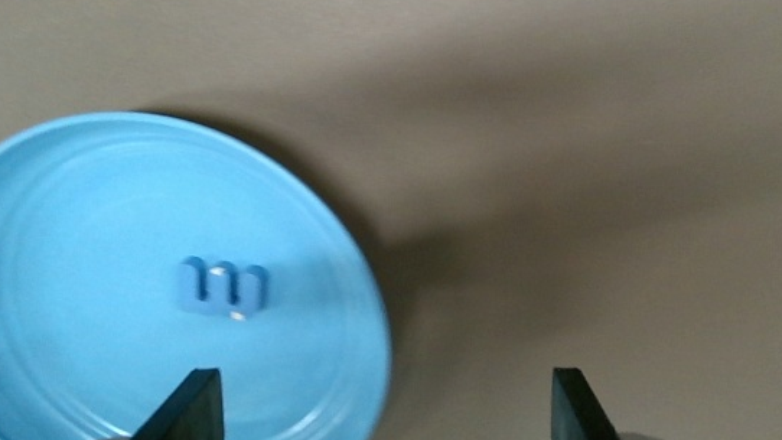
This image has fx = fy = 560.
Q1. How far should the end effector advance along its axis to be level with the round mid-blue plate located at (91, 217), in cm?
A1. 8.1 centimetres

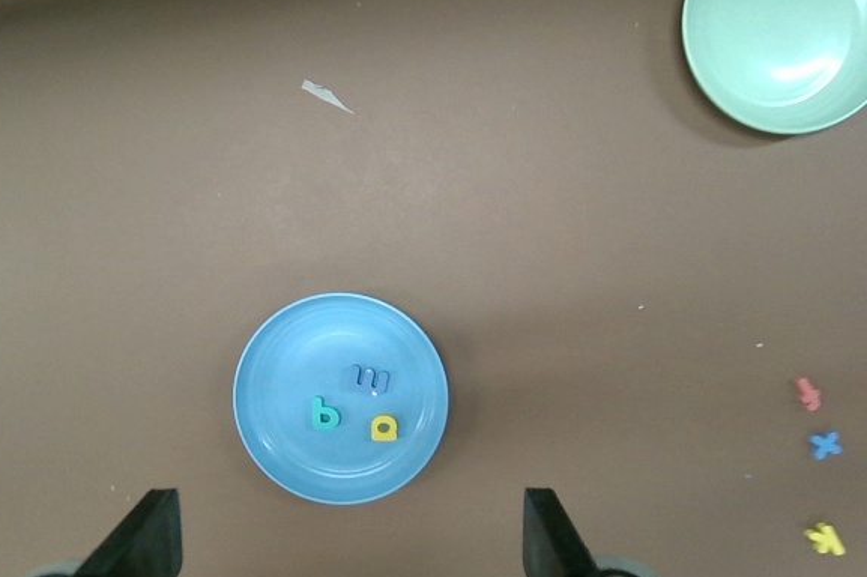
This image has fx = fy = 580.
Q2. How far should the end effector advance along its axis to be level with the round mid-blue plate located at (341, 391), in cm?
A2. 38.3 centimetres

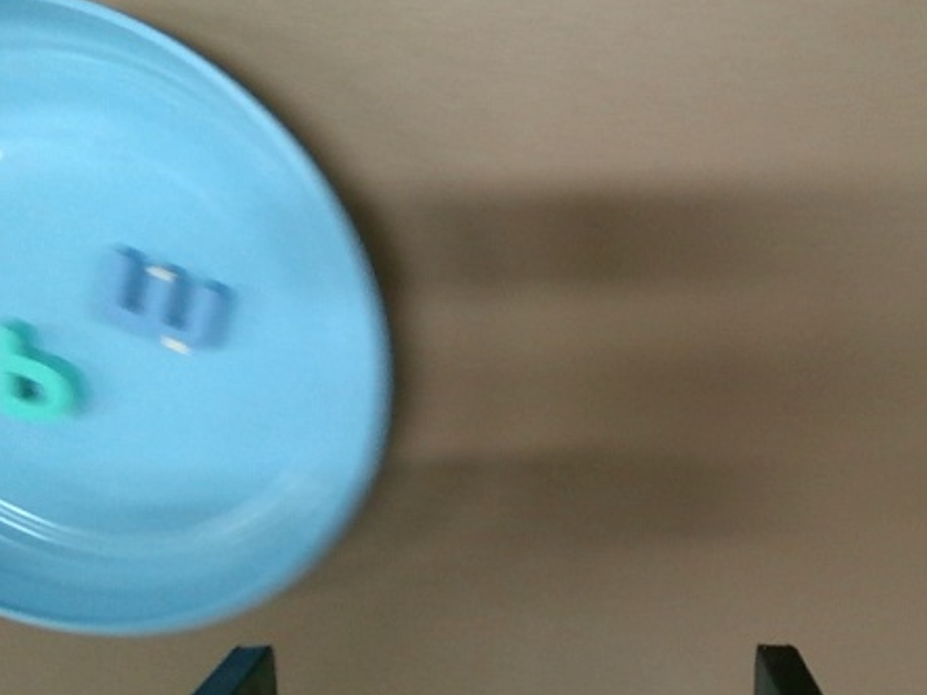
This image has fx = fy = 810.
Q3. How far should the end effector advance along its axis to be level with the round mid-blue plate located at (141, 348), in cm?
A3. 9.7 centimetres

